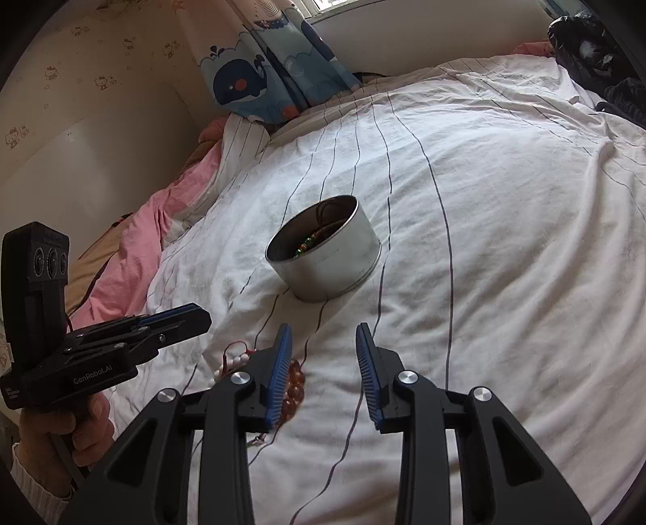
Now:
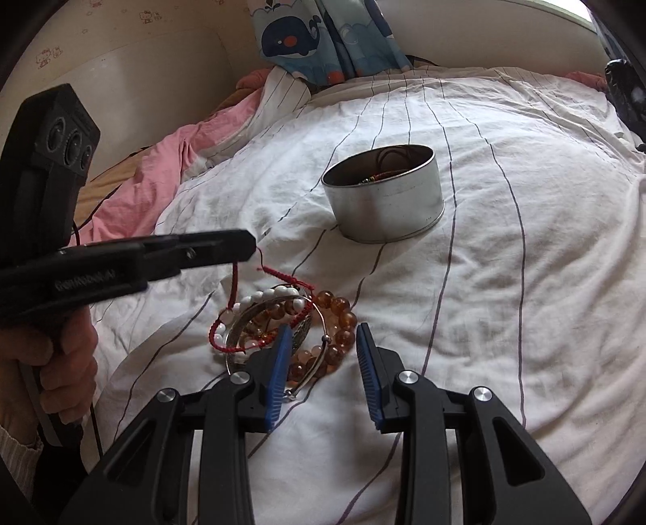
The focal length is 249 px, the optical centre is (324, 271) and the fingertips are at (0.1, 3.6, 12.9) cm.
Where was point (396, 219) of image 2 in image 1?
[333, 277]
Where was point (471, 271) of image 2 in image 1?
[400, 317]
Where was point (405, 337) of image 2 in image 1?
[341, 387]
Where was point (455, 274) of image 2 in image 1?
[383, 324]
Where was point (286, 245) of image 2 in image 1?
[246, 315]
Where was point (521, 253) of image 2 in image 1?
[448, 290]
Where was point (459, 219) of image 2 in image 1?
[388, 266]
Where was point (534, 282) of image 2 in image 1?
[464, 317]
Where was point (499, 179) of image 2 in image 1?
[434, 207]
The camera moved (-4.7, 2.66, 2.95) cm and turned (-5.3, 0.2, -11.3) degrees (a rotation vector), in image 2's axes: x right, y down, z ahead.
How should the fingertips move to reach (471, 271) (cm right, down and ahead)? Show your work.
Match in image 1: (400, 317)
Lens distortion: too large to triangulate
Depth by eye ~ 13.7 cm
Right of the camera ~ 9.3 cm
Down from the camera ~ 0.0 cm
From the fingertips = (right, down, depth) - fingertips = (9.3, 0.0, 13.7) - (0.1, 3.6, 12.9) = (9.2, -3.6, 0.8) cm
Would closing now pinch that exact spot? no
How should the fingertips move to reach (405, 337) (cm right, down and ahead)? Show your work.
Match in image 1: (341, 387)
Lens distortion: small
Without the rotation = (341, 387) rotated by (5.3, -0.2, 11.3) degrees = (320, 361)
Shift in x = 320 - 405 = -85 px
Pixels from centre = 320 - 324 = -4 px
Depth = (focal length * move right - pixels from centre * move ahead) / shift = (249 * (-4.7) - (-4) * 2.95) / (-85) = (-1170.3 - (-11.8)) / (-85) = -1158.5 / (-85) = 13.6 cm
Right of the camera ~ 4.8 cm
Down from the camera ~ 3.8 cm
From the fingertips = (right, down, depth) - fingertips = (4.8, 3.8, 13.6) - (0.1, 3.6, 12.9) = (4.7, 0.2, 0.7) cm
Would closing now pinch that exact spot? maybe
